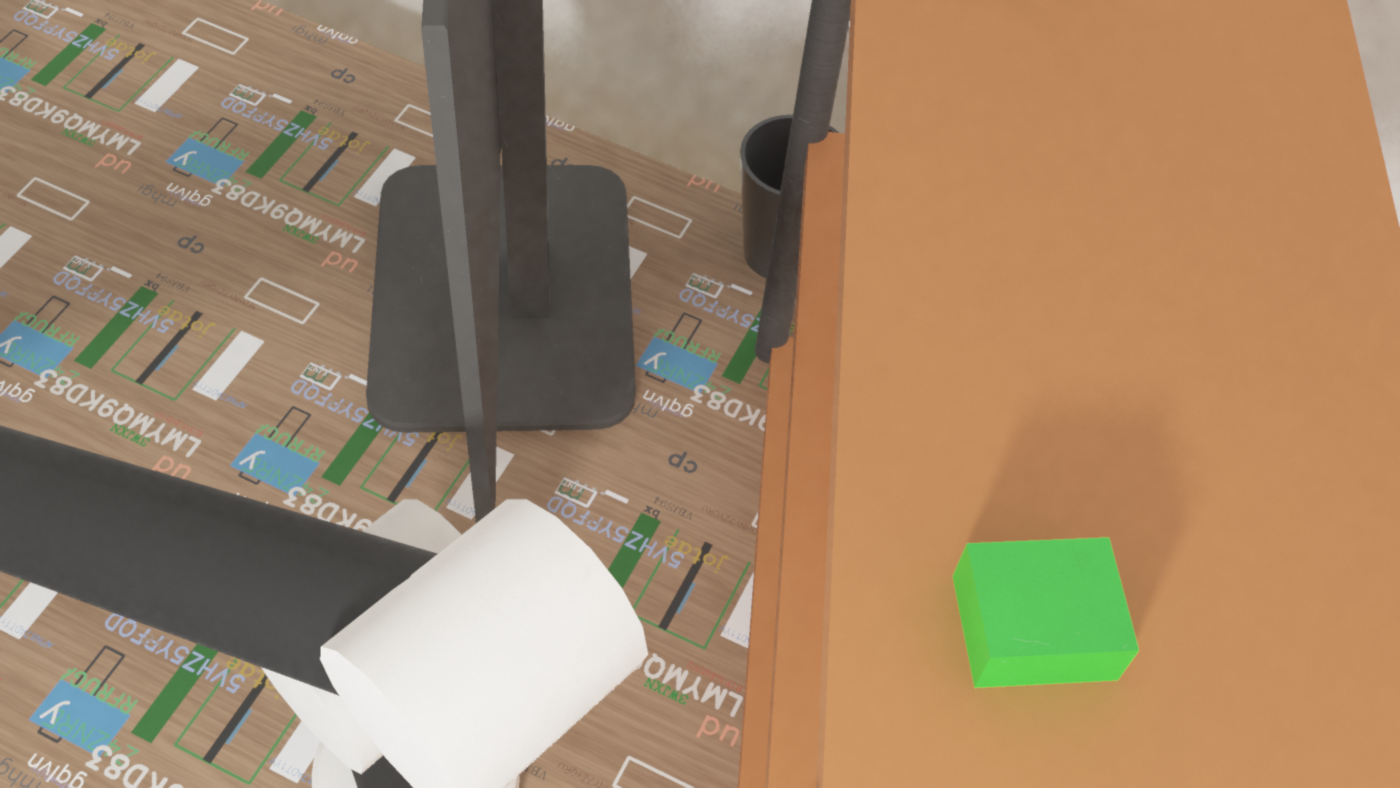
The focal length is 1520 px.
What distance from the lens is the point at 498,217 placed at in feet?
2.78

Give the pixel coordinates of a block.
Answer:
(1043, 612)

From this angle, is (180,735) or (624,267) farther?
(624,267)

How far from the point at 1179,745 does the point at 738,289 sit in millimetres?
627

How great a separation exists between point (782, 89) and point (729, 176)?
4.59 inches

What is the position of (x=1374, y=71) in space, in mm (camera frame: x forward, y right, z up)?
(898, 398, 190)

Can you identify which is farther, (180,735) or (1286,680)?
(180,735)

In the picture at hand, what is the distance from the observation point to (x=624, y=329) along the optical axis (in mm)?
996

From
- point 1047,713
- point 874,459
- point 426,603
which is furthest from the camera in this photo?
point 426,603

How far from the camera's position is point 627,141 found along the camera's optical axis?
1.25 meters

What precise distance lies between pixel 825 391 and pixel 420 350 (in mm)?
339

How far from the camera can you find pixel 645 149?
1.24m

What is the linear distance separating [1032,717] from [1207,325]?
6.61 inches

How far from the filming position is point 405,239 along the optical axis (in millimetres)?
1026

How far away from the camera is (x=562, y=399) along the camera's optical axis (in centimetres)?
96.1

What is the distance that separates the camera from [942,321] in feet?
1.72

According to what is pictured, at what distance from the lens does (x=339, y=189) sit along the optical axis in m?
1.06

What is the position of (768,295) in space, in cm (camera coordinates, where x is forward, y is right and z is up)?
(94.7, 4.3, 6.1)
